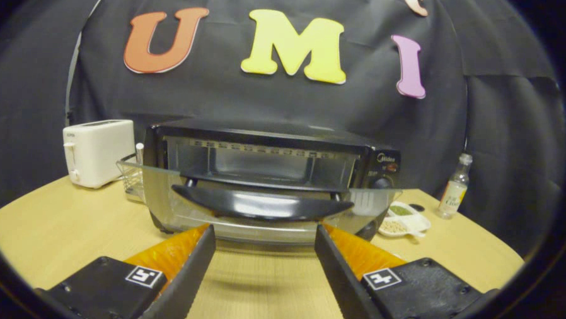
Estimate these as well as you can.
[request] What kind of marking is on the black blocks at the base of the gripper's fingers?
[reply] Each one has a black-and-white square marker with a blocky pattern.
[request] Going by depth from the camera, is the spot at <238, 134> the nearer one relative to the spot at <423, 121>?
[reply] Yes
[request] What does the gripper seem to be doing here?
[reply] It seems to be opening or closing the door of a toaster oven.
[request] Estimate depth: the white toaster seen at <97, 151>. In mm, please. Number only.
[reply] 331
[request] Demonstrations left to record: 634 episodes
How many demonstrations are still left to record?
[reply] There are 634 episodes left to record.
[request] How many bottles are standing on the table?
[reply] There is one bottle, over on the right side.
